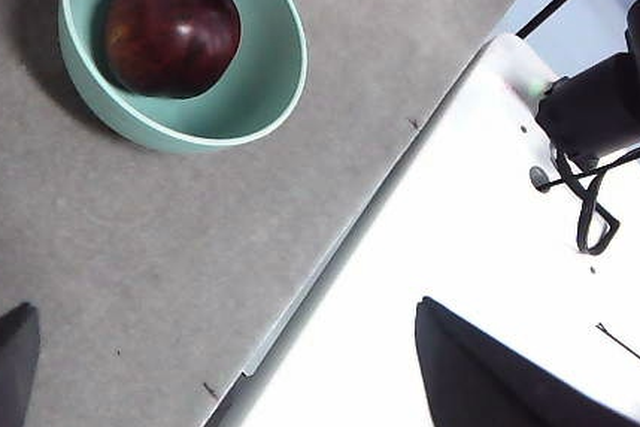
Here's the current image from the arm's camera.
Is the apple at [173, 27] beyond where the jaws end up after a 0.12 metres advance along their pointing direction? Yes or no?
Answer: Yes
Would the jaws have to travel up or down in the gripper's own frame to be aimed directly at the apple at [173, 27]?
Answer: Up
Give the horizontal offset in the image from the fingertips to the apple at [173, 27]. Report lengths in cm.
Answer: Left 2.5 centimetres
